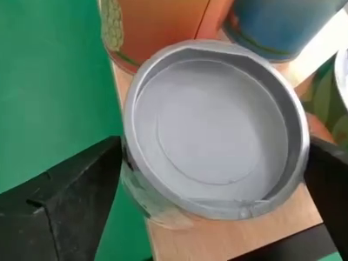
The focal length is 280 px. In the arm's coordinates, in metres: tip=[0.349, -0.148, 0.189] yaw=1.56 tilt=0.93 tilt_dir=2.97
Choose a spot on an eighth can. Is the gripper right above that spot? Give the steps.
Eighth can: at (214, 134)
Spot straight below the gripper: (218, 153)
Offset right in the image ≈ -0.004 m
Offset up in the image ≈ 0.003 m
Image right, in the arm's axes = (cos(yaw), sin(yaw)) = (cos(1.56), sin(1.56)) = (0.011, 1.000)
Image up, in the arm's axes = (-sin(yaw), cos(yaw)) = (-1.000, 0.011)
Move = offset right × image right + offset up × image up = -0.004 × (0.011, 1.000) + 0.003 × (-1.000, 0.011) = (-0.003, -0.004) m
Goal = tip + move = (0.349, -0.148) + (-0.003, -0.004) = (0.346, -0.152) m
Length of the move = √((-0.003)² + (-0.004)²) = 0.005 m
Lined up (within 0.02 m)? 0.005 < 0.02, so yes
